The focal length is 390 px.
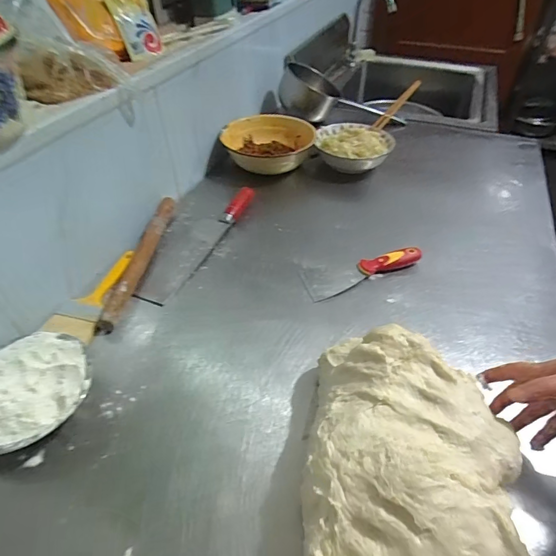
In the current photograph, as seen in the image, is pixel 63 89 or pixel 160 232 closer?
pixel 63 89

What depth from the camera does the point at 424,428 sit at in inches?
13.73

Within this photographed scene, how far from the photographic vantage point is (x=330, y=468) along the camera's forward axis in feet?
1.11

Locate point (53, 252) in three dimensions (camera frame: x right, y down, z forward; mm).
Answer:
(-341, -39, 589)

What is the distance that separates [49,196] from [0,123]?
0.15m

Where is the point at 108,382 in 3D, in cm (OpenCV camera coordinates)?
(-21.7, 13.4, 49.7)

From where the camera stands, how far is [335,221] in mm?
744

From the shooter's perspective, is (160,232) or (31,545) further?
(160,232)

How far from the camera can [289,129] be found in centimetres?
95.1

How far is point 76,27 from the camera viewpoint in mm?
600

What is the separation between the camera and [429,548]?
0.28m

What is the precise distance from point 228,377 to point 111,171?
0.39m

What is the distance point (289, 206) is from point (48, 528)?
0.60 meters

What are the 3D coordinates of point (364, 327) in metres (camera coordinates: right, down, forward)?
(0.124, 0.071, 0.555)

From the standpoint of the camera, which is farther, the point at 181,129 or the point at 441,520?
the point at 181,129

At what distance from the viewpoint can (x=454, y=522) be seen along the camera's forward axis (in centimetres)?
28.6

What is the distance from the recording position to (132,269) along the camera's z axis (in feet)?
1.99

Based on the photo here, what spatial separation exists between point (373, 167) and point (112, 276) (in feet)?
1.91

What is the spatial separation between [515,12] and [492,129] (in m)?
1.74

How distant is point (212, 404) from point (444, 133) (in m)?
0.92

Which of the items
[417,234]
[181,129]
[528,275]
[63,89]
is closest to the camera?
[63,89]

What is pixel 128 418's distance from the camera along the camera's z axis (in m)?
0.47

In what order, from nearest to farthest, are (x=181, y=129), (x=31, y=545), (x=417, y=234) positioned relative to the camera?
(x=31, y=545) → (x=417, y=234) → (x=181, y=129)
